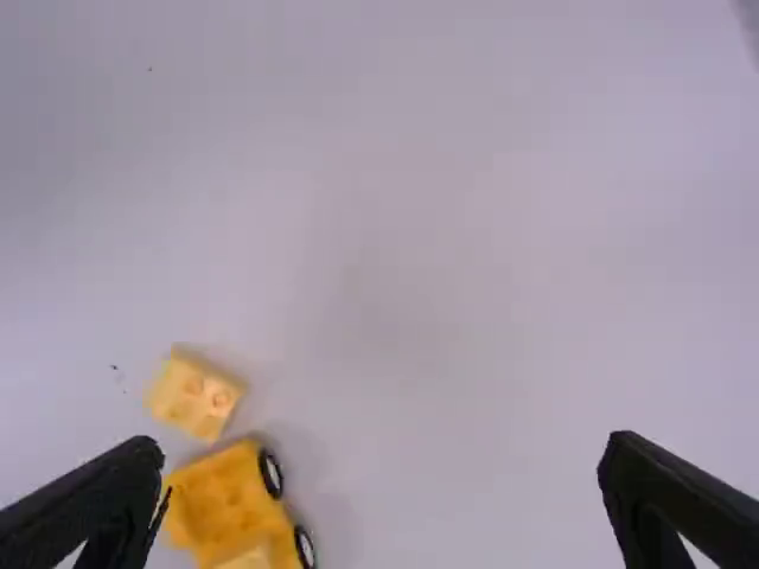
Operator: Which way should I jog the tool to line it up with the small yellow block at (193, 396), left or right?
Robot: left
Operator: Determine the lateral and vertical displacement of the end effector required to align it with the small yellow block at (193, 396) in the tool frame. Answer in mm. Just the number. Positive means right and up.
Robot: [-95, -76]
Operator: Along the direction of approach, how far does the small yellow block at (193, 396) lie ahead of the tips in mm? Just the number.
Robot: 115
